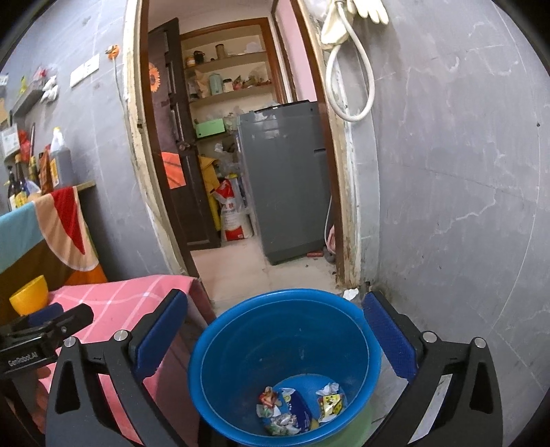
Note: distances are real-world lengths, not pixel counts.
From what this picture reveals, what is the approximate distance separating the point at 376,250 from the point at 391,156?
40.9 centimetres

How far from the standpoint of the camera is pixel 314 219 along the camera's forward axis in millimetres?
1176

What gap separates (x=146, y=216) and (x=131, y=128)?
0.33 metres

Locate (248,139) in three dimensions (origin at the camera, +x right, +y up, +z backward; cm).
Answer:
(-12.0, 44.0, -96.8)

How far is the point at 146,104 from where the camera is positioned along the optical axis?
1.962ft

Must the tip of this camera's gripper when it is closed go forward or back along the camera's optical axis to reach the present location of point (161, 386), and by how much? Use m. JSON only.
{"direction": "forward", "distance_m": 0.032}

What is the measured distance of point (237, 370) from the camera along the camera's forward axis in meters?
0.34

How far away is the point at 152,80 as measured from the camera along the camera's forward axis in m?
1.10

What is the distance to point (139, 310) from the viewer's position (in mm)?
236

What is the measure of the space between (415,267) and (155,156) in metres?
1.01

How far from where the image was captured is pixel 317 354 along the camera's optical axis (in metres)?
0.39

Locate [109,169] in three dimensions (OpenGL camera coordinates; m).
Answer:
(-0.603, 0.222, -0.584)

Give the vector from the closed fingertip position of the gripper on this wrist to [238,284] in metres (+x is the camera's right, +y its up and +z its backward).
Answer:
(-0.191, -0.273, -1.012)

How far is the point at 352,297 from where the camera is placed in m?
0.86

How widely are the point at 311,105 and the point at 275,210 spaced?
603 mm

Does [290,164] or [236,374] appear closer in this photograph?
[236,374]

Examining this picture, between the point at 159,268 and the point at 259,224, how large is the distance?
1.862 ft

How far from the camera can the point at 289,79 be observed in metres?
1.48

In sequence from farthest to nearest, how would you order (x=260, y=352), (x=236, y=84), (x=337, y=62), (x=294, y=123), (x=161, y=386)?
(x=236, y=84), (x=294, y=123), (x=337, y=62), (x=260, y=352), (x=161, y=386)

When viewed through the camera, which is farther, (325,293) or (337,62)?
(337,62)

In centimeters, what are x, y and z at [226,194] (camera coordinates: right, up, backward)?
(-35.9, 26.5, -158.2)

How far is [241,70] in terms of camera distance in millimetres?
1602

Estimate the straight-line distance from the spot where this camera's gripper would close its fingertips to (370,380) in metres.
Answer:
0.18

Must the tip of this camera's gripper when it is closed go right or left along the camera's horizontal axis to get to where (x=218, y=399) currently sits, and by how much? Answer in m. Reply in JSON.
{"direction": "left", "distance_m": 0.081}

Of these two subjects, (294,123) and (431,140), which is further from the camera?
(294,123)

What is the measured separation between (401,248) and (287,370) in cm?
55.7

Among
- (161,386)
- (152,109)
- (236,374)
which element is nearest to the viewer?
(161,386)
